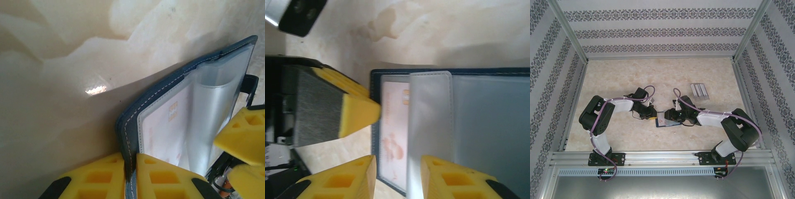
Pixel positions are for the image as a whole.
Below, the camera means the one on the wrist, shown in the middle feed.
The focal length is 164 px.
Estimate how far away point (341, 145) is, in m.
0.233
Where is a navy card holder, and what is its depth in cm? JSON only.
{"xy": [488, 120], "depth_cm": 9.2}
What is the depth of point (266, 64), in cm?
10.4
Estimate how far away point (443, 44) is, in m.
0.108
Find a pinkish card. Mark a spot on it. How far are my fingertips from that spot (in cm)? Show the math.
Where the fingertips would meet: pixel (398, 162), depth ≈ 9.3 cm
Pinkish card: pixel (395, 124), depth ≈ 13.6 cm
Ahead = object depth − fingertip depth = 13.6 − 9.3 = 4.3 cm
Right of the fingertips ≈ -0.2 cm
Down from the fingertips ≈ -1.6 cm
Total distance = √(ahead² + right² + down²) = √(4.3² + (-0.2)² + (-1.6)²) = 4.6 cm
